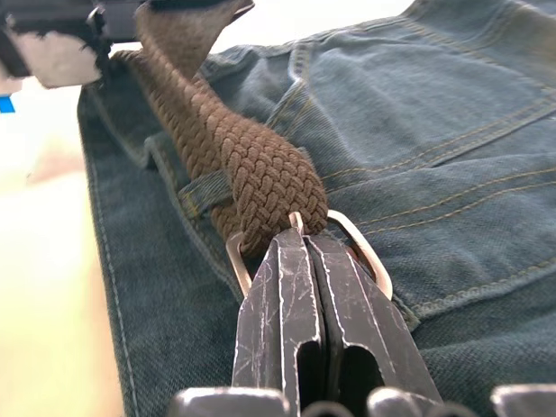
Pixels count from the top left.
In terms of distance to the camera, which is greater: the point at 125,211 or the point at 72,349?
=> The point at 125,211
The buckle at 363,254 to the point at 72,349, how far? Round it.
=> 9 cm
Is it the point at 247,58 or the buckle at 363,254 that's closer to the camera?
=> The buckle at 363,254
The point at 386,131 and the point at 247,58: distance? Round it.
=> 10 cm
